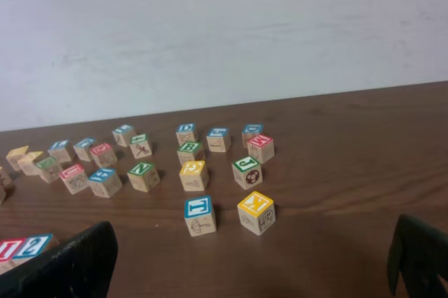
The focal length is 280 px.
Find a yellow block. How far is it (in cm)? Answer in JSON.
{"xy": [256, 202], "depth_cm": 30.4}
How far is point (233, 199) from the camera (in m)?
0.356
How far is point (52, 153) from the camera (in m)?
0.482
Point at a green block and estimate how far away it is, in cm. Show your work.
Location: (247, 163)
Opposite edges: (236, 167), (255, 159)
Span in pixels = √((255 − 236)² + (167 − 159)²) = 21 px
Actual span ≈ 2.8 cm
Distance = focal length × actual span / span in pixels = 280 × 2.8 / 21 = 37.3 cm
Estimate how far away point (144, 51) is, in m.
0.567
